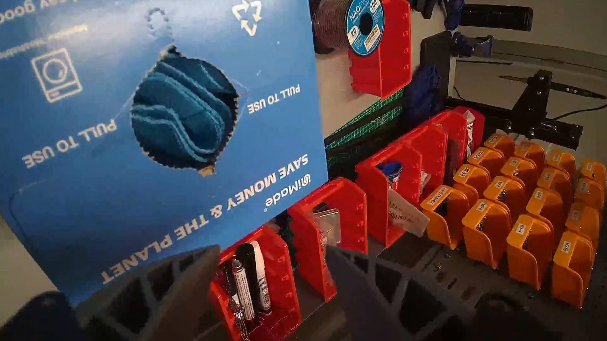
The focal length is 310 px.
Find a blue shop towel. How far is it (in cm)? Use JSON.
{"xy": [184, 113], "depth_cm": 15.0}
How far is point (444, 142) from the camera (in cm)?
57.6
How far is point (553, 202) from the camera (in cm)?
50.5
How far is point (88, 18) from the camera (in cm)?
11.3
